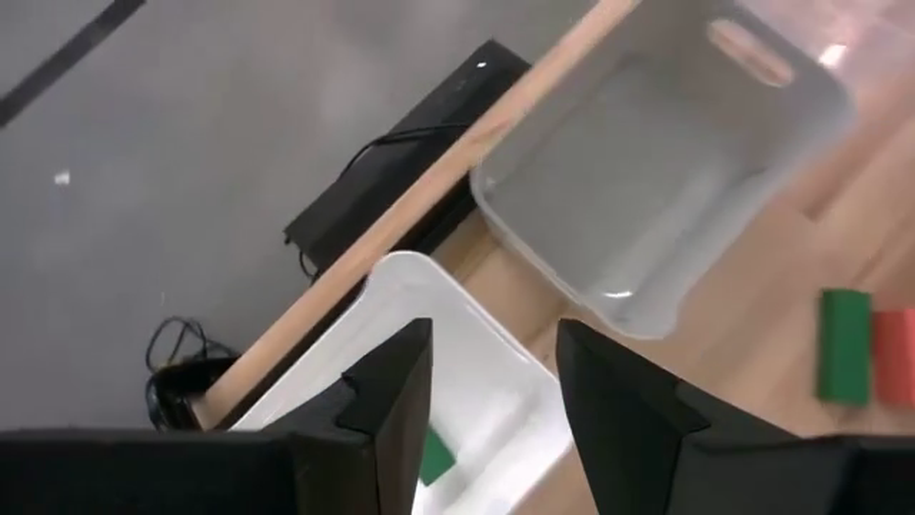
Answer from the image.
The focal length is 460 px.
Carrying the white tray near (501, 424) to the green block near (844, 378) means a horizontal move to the right in the frame.
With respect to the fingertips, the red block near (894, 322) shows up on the right side of the frame.
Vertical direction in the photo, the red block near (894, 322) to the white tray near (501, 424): down.
